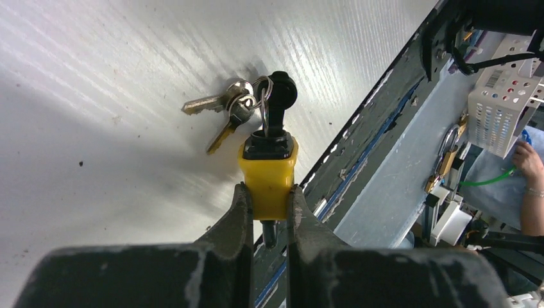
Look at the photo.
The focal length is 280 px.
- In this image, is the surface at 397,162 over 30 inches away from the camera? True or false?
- False
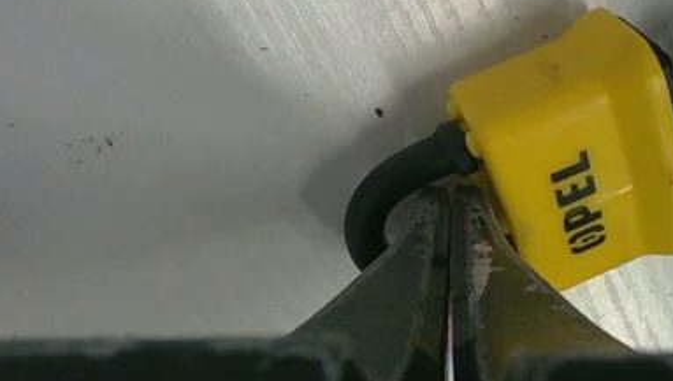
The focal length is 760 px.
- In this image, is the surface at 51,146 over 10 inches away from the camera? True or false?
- False
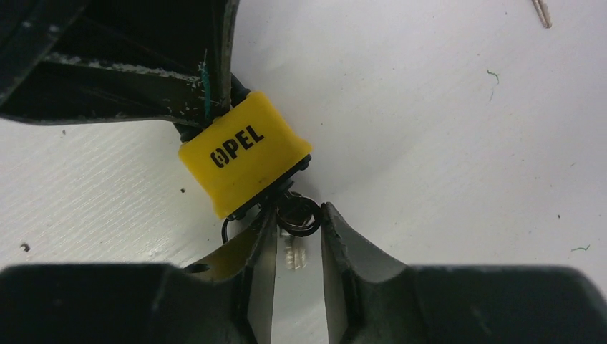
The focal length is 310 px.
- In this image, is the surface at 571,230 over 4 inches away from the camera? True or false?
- True
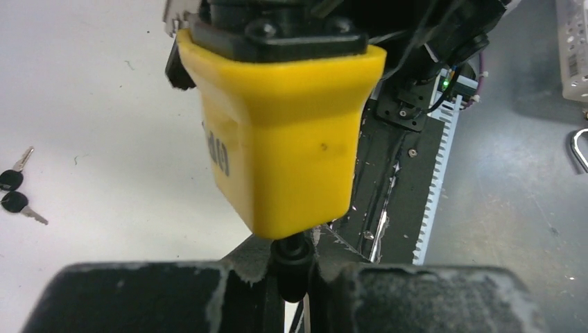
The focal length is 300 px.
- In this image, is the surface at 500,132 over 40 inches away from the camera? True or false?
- False
